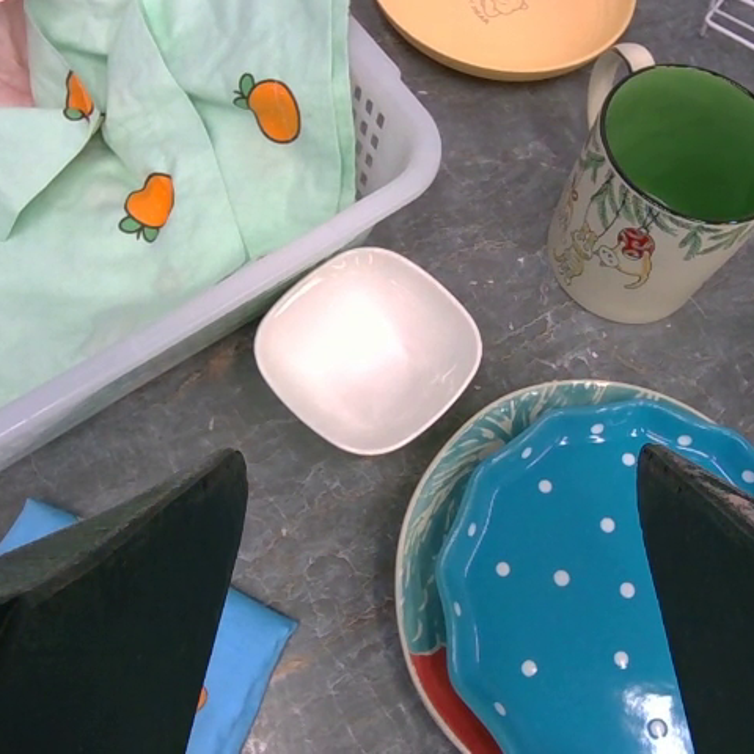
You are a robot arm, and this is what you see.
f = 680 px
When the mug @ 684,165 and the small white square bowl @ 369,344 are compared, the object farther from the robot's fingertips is the mug.
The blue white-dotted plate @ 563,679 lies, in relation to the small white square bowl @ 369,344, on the right side of it in the image.
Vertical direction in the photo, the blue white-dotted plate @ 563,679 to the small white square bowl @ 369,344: up.
